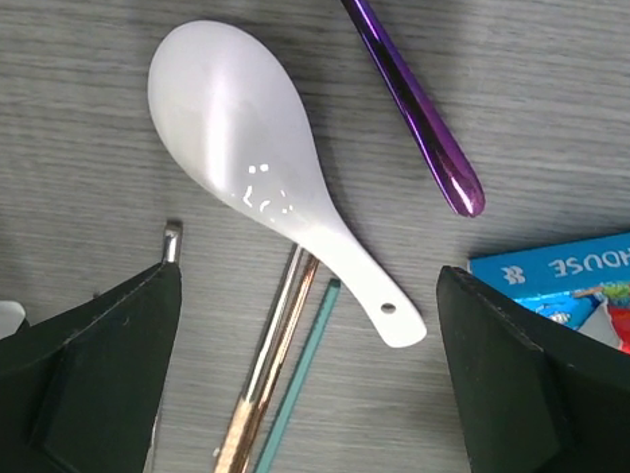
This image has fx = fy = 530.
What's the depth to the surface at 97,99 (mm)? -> Its depth is about 154mm.
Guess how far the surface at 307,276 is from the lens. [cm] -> It's 19.2cm away.
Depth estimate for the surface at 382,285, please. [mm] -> 190mm or so.
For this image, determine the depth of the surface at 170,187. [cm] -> I'd say 17.3cm.
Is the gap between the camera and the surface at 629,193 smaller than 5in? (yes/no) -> no
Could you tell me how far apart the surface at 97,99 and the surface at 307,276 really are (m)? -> The distance is about 0.091m.
